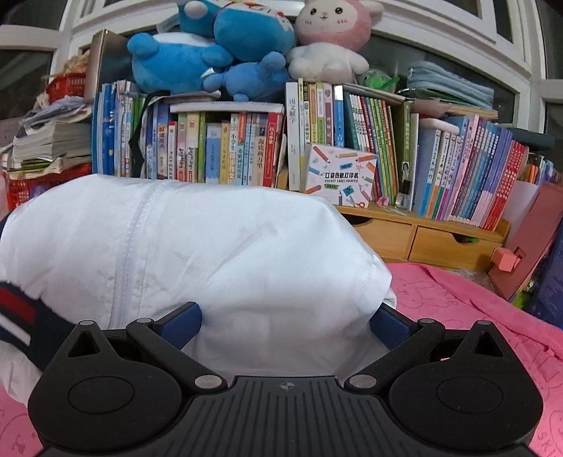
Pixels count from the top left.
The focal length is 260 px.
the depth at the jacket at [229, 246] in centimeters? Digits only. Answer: 12.0
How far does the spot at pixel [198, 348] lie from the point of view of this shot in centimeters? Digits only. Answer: 11.5
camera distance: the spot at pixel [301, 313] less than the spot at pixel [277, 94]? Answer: yes
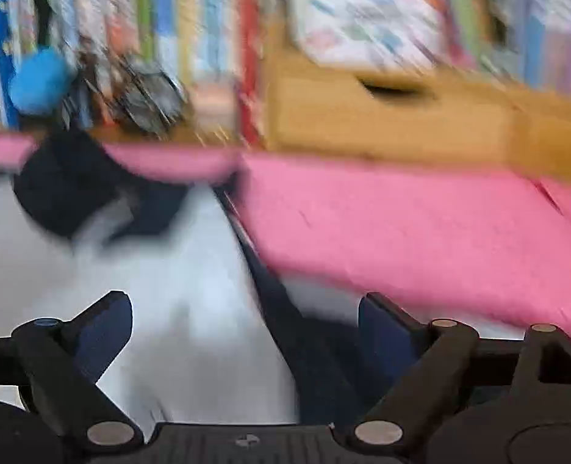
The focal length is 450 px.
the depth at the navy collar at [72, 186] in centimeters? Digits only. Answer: 30.3
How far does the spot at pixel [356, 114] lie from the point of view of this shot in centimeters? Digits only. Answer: 39.7
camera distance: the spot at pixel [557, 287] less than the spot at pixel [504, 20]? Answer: yes
